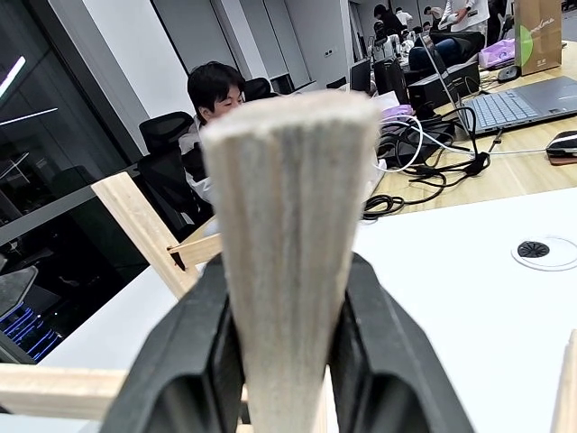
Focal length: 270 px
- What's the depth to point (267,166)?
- 4.8 cm
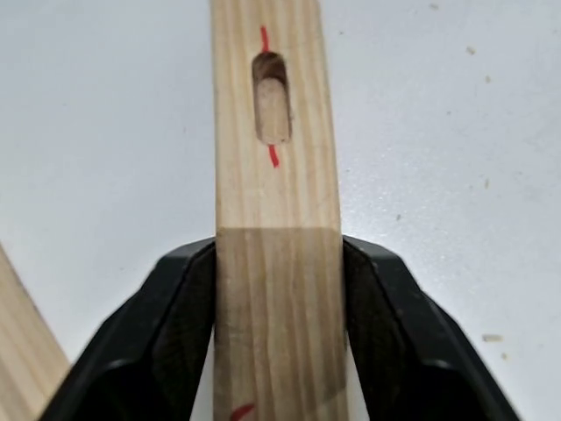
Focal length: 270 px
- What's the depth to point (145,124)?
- 11.1 cm
